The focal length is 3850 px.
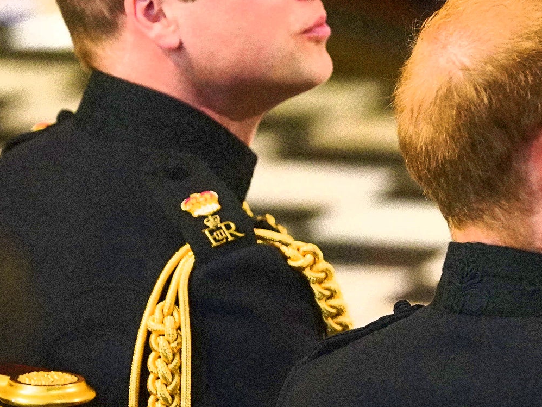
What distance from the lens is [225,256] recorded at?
348 centimetres

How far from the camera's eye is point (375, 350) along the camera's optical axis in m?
2.81

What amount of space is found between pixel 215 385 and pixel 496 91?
2.52 feet

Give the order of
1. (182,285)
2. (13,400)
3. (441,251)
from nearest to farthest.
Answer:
(13,400) < (182,285) < (441,251)

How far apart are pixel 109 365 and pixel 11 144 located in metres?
0.67

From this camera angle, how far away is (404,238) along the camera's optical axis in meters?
9.01

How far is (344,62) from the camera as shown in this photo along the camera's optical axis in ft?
38.7

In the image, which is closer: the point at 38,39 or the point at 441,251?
the point at 441,251

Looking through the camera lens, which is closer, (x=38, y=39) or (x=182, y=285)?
(x=182, y=285)

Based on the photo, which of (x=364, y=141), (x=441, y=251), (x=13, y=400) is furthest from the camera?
(x=364, y=141)

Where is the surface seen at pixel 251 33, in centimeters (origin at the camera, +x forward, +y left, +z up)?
(385, 2, 17)

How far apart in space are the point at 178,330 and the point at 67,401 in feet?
1.97

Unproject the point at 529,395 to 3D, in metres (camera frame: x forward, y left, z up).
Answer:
(2.62, -0.18, -0.13)

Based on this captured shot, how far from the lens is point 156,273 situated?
3.50m

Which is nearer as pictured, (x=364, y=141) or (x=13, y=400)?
(x=13, y=400)

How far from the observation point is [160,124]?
12.4ft

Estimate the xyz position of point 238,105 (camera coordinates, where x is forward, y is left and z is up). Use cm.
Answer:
(388, 3, 10)

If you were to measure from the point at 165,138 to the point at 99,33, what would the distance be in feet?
0.57

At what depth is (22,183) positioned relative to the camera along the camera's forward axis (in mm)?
3735

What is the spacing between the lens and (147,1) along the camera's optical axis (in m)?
3.83

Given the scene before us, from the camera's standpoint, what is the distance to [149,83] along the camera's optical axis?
3.83 m

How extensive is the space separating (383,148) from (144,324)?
7190mm

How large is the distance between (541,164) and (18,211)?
993 mm
